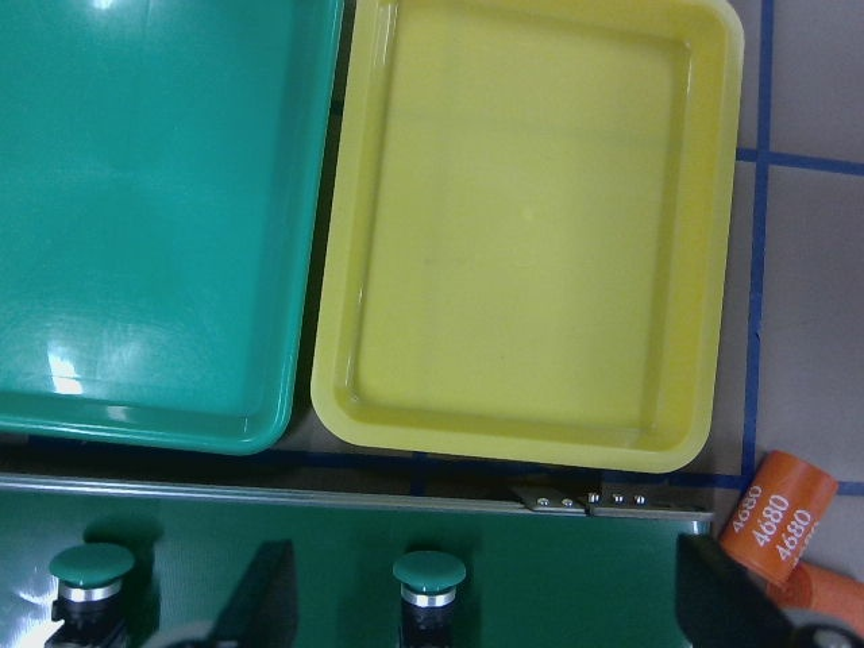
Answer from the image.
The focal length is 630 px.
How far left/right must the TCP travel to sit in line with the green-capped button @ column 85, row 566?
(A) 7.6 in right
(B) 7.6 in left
(B)
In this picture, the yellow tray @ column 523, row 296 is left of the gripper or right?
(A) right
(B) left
(A)
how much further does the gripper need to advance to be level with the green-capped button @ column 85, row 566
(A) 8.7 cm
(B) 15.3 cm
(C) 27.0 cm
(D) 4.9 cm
(B)
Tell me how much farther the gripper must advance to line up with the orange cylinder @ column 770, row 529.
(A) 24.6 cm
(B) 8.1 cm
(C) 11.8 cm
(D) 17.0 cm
(A)
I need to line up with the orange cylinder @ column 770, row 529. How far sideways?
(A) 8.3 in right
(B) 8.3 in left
(A)
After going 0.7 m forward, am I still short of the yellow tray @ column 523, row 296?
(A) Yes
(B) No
(B)
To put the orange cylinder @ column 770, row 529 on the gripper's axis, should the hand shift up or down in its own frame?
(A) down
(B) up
(A)
